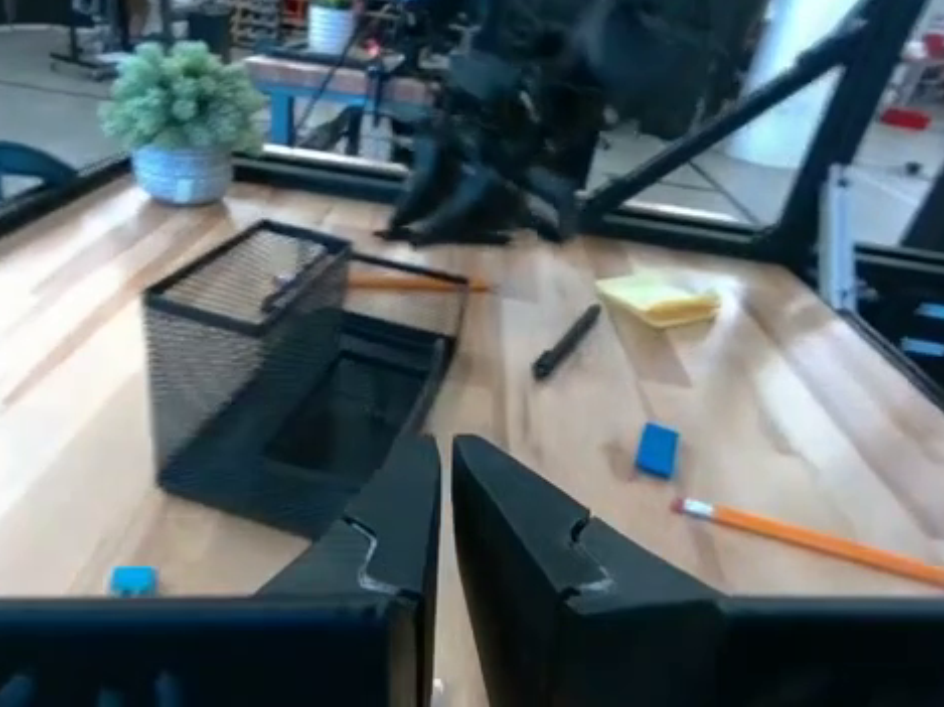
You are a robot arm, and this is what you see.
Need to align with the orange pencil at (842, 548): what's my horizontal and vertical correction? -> Roughly 215 mm right and 149 mm down.
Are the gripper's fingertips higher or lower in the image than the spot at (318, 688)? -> In the image, the gripper's fingertips appear higher than the spot at (318, 688).
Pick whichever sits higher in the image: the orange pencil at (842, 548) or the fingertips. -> In the image, the fingertips appear higher than the orange pencil at (842, 548).
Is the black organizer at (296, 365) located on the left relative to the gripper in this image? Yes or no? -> Yes
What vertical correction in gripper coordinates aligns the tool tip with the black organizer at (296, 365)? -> Move the gripper 54 mm down.
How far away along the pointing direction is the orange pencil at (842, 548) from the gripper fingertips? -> I'd say 178 mm.
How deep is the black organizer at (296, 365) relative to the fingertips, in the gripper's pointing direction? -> Approximately 190 mm.
